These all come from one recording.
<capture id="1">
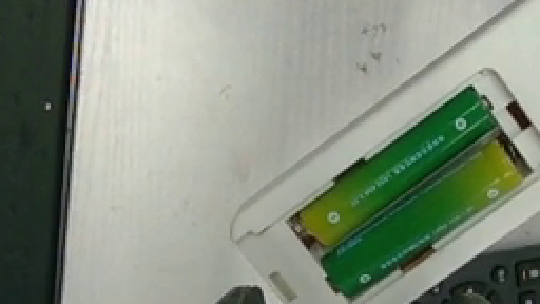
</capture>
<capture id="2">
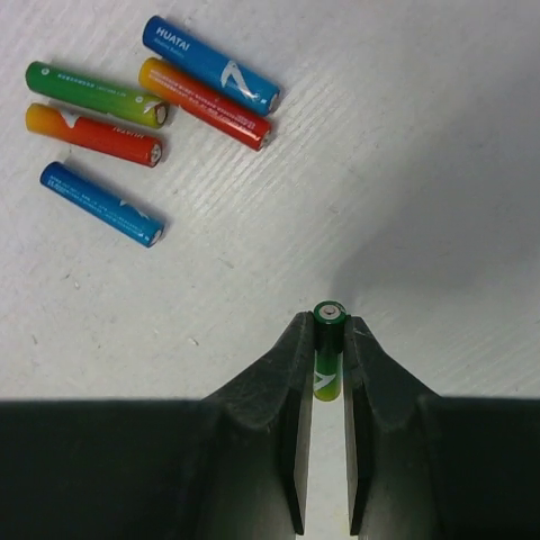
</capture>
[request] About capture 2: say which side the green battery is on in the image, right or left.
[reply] left
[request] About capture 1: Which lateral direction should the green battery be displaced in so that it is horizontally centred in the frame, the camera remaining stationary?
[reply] left
